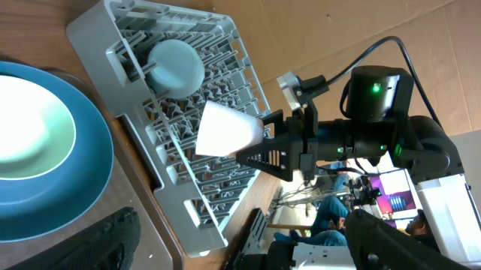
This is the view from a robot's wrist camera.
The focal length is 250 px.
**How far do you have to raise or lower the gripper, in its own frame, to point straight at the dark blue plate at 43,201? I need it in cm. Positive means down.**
13.8

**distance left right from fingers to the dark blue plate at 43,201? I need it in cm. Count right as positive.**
-25.1

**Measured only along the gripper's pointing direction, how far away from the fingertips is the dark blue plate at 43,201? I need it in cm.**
16.7

